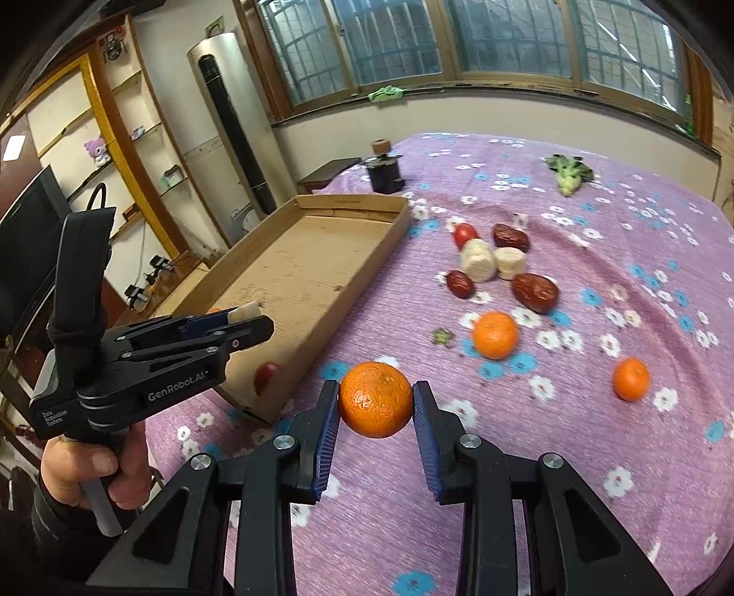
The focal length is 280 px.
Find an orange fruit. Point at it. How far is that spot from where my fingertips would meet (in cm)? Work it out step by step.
Where the fingertips would meet: at (376, 393), depth ≈ 12.9 cm
Orange fruit: at (375, 394), depth ≈ 10.7 cm
Forward = object depth - fingertip depth = 10.7 - 12.9 = -2.2 cm
Right of the fingertips ≈ 0.0 cm
Down from the fingertips ≈ -0.6 cm
Distance = √(forward² + right² + down²) = √((-2.2)² + 0.0² + (-0.6)²) = 2.3 cm
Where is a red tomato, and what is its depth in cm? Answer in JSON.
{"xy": [266, 369], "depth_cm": 21.5}
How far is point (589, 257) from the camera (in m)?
0.226
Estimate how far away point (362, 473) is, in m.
0.170
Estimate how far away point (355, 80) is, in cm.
128.7
